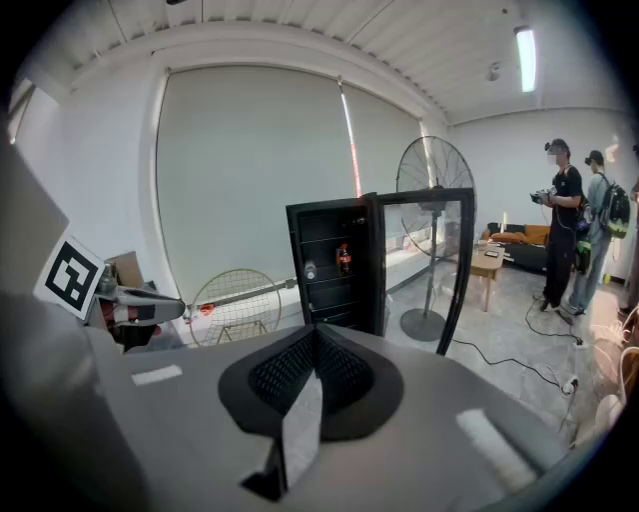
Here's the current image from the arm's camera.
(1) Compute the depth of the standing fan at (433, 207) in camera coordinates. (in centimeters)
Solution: 43.4
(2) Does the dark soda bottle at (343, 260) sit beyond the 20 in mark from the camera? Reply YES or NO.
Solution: YES
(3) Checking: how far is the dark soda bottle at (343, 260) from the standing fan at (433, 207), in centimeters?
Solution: 49.8
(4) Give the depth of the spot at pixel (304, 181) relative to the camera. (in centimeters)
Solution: 109.6
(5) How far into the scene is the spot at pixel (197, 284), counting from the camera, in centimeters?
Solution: 92.0
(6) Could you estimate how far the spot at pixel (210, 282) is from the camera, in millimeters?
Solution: 945
